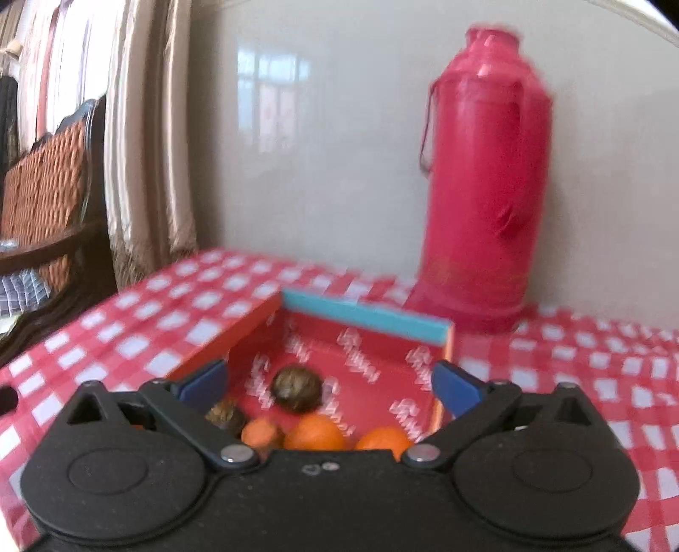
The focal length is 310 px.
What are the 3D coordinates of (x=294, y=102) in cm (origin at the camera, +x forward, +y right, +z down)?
(48.2, -6.4, -32.3)

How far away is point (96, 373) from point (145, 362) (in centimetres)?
6.0

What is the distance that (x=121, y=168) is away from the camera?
1.585ft

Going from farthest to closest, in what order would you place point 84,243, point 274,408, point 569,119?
point 84,243, point 569,119, point 274,408

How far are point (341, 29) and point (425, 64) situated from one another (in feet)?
0.514

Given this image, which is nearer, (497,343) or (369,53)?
(497,343)

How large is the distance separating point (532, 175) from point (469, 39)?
0.192 m

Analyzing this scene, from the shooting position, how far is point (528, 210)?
27.2 centimetres

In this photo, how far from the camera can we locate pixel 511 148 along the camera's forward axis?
0.249 meters

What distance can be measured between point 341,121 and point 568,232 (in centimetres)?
40.6

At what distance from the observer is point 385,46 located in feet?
1.268

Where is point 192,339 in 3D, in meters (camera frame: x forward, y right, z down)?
(0.326, -0.155, 0.058)

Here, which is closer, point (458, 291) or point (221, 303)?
point (458, 291)

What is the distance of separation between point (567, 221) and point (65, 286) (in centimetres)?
105.5

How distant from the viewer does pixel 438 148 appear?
32.0 cm

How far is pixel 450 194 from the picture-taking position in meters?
0.315

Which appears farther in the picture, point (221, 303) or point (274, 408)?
point (221, 303)

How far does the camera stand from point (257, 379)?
0.902 feet

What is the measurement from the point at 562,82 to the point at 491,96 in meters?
0.228

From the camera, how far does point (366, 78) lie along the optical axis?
42.1 centimetres

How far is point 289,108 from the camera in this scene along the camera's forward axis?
489 millimetres

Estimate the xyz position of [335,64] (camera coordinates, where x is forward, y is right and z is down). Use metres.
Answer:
(0.428, 0.008, -0.370)

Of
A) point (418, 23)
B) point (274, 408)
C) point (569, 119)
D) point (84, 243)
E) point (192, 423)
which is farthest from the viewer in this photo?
point (84, 243)
